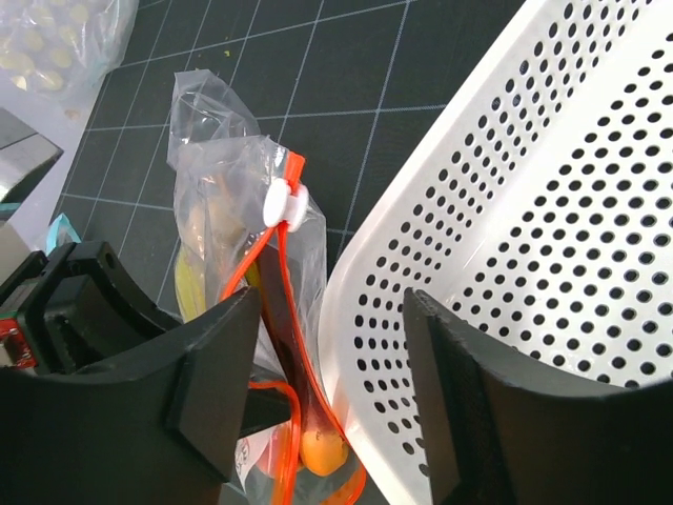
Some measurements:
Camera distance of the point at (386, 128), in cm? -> 33.4 cm
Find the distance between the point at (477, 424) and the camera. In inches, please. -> 3.0 in
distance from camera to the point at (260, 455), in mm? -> 236 mm
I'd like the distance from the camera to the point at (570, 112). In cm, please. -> 24.8 cm
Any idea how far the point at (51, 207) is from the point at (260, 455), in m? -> 0.597 m
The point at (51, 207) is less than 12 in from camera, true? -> No
